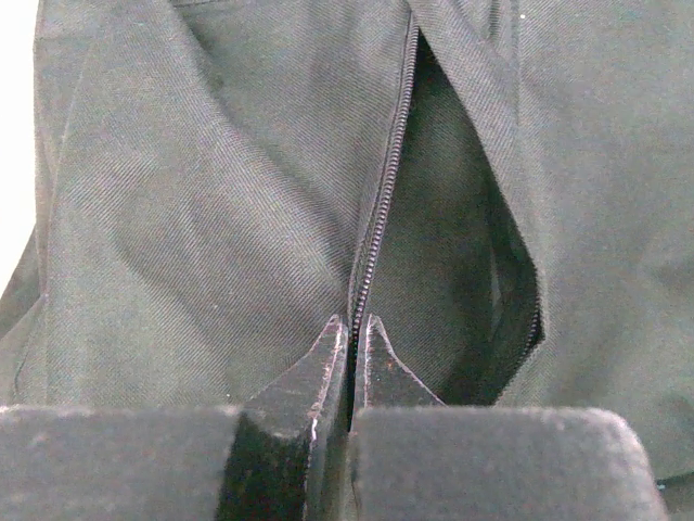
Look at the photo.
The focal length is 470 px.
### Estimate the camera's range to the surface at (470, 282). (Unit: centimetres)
The surface at (470, 282) sits about 19.5 centimetres away.

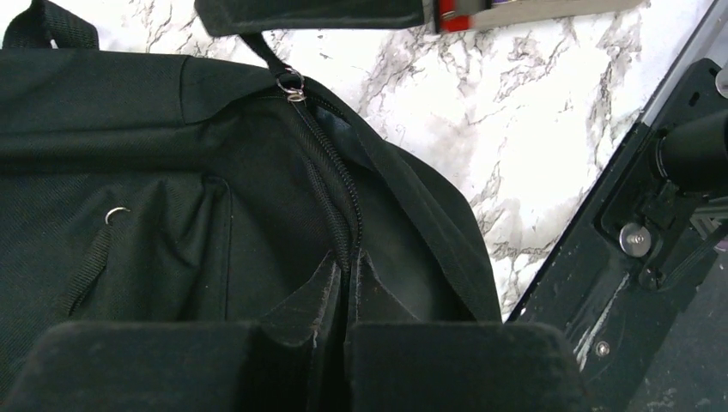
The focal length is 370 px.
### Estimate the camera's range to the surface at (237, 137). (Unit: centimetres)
The surface at (237, 137) sits about 20.5 centimetres away.

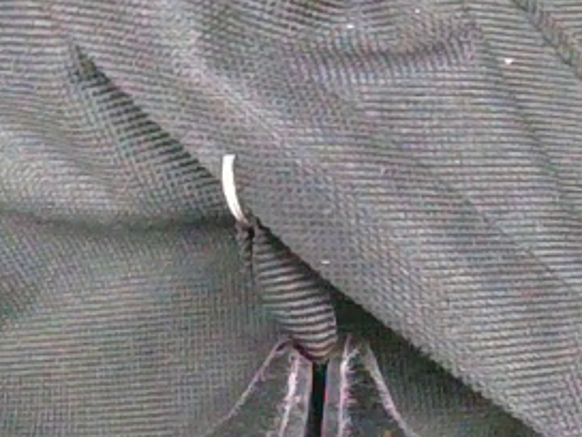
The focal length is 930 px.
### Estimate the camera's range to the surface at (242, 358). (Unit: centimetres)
The surface at (242, 358) sits about 17.2 centimetres away.

